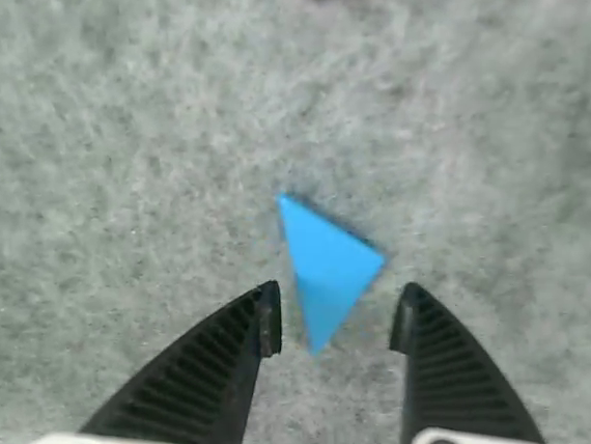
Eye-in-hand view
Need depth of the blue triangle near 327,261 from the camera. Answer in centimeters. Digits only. 13.1
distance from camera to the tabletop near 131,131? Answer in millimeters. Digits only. 122
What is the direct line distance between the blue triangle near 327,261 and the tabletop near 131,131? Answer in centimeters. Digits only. 6.2
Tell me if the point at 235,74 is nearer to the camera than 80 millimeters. No
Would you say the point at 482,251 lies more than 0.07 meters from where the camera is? Yes
